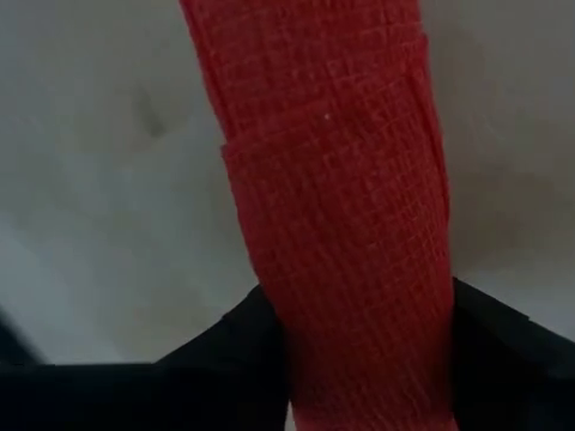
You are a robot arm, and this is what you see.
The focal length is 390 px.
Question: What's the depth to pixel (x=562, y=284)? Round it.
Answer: 10 centimeters.

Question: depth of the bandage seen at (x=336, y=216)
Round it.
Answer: 6 centimeters.

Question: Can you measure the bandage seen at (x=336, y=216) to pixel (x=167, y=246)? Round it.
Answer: 7 centimeters.

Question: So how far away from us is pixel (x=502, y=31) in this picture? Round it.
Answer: 8 centimeters.

